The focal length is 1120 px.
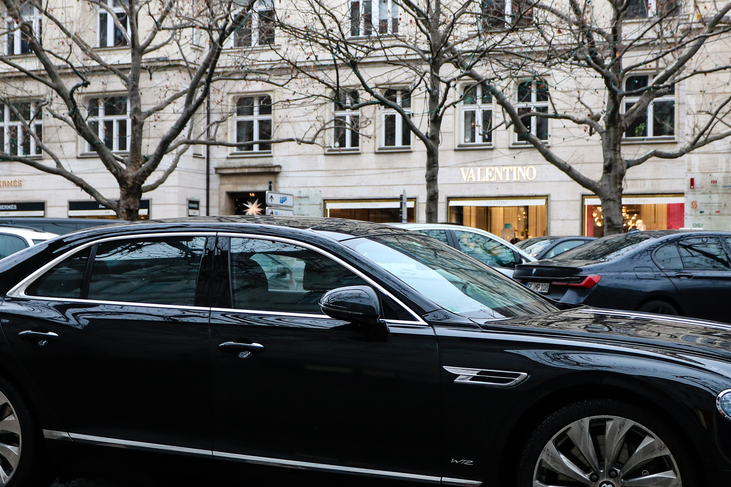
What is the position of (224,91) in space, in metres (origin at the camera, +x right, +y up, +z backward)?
(-4.80, 5.16, -38.32)

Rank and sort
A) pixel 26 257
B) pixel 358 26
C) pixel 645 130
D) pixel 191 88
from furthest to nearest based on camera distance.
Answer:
1. pixel 645 130
2. pixel 358 26
3. pixel 191 88
4. pixel 26 257

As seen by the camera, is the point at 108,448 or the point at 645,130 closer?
the point at 108,448

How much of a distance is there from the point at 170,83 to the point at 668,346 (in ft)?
114

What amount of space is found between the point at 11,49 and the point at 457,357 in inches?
1529

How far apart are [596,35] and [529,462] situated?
2620 centimetres

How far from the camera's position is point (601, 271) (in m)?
13.1

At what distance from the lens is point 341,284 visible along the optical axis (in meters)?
5.24

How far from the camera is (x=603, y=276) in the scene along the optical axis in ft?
43.0

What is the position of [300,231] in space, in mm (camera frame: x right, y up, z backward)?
(-318, 59, -5488)

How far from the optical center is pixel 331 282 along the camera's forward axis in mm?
5277

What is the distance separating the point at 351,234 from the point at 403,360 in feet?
2.87

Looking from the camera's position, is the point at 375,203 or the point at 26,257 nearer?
the point at 26,257

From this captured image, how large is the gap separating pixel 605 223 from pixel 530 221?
11.0 meters

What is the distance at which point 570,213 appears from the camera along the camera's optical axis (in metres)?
34.5

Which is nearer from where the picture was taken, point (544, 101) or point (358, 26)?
point (358, 26)

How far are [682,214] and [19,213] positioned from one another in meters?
23.2

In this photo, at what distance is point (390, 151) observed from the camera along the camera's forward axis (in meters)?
36.7

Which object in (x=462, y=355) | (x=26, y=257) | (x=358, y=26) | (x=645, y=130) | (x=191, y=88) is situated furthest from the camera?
(x=645, y=130)

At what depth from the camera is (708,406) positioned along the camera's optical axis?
14.6 ft

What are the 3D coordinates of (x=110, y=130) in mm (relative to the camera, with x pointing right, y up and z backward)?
(-9135, 4033, -40316)

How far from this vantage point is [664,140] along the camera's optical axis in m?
33.7

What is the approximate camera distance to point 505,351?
4.82 metres
